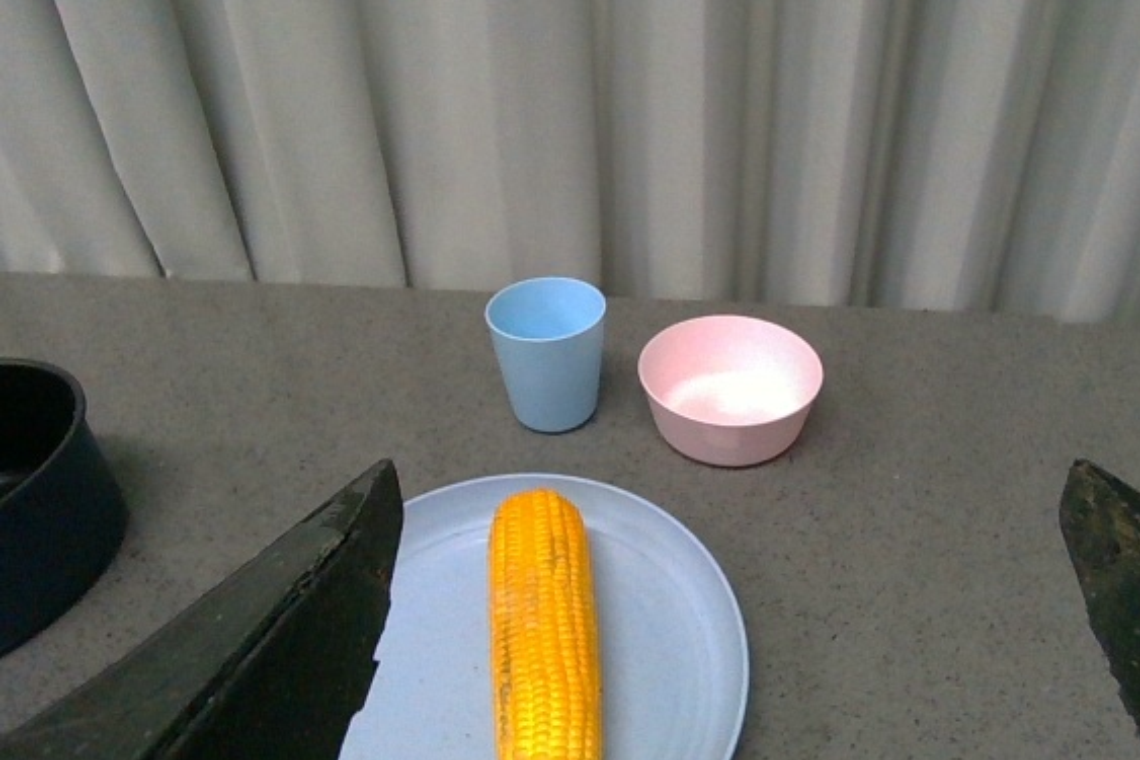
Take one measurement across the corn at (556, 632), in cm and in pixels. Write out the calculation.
Actual size: about 4.6 cm
Opposite edges: (491, 635), (596, 631)
Size in pixels = sqrt((596 - 491)^2 + (635 - 631)^2) = 105 px
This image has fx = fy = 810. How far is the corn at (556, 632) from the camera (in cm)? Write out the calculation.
Distance = focal length * actual size / size in pixels = 810 * 4.6 / 105 = 35.5 cm
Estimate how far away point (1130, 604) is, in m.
0.086
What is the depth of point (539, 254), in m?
0.680
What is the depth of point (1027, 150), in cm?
64.0
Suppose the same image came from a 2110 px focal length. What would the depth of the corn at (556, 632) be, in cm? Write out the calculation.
Distance = focal length * actual size / size in pixels = 2110 * 4.6 / 105 = 92.4 cm
